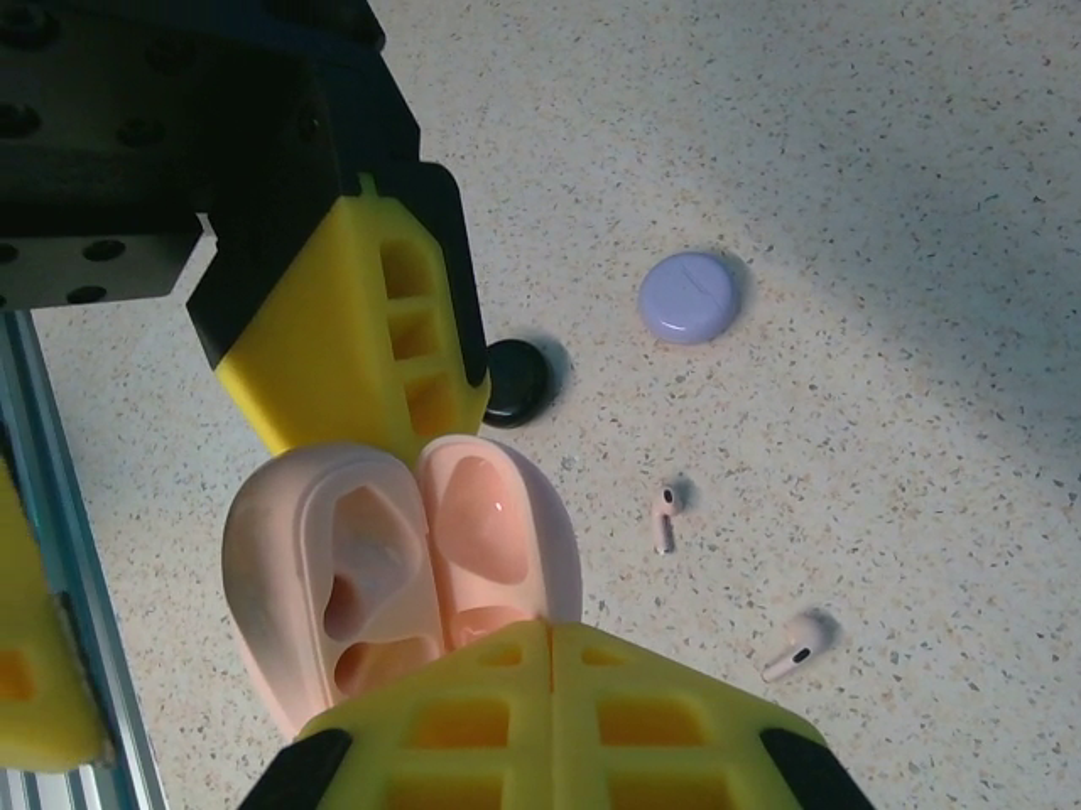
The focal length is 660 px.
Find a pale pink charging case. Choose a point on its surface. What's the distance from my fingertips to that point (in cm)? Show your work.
Where the fingertips would meet: pixel (552, 657), depth ≈ 9.3 cm
Pale pink charging case: pixel (365, 569), depth ≈ 9.3 cm
Ahead = object depth - fingertip depth = 9.3 - 9.3 = 0.0 cm
Right of the fingertips ≈ -2.6 cm
Down from the fingertips ≈ -1.2 cm
Total distance = sqrt(ahead^2 + right^2 + down^2) = sqrt(0.0^2 + (-2.6)^2 + (-1.2)^2) = 2.9 cm
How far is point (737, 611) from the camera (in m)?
0.291
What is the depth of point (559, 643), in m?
0.082
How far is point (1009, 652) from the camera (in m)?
0.255
